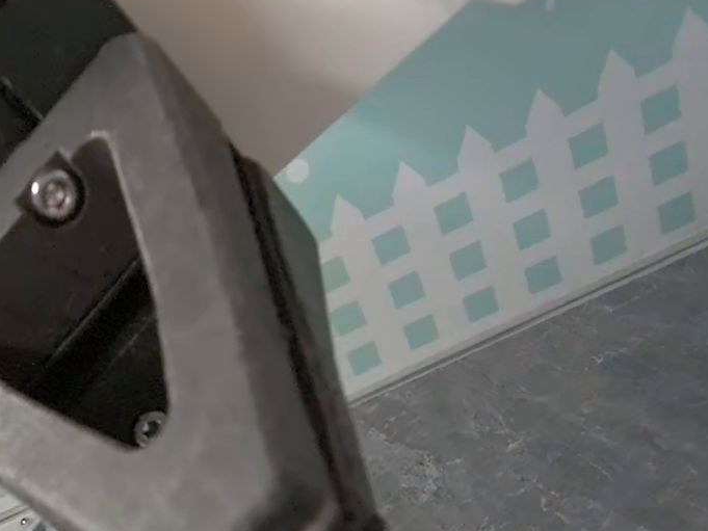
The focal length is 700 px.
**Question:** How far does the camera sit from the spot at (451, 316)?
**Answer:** roughly 80.7 centimetres

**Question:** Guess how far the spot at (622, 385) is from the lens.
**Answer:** roughly 63.9 centimetres

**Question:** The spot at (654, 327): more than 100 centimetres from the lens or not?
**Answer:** no

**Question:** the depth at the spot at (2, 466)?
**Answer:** roughly 6.8 centimetres

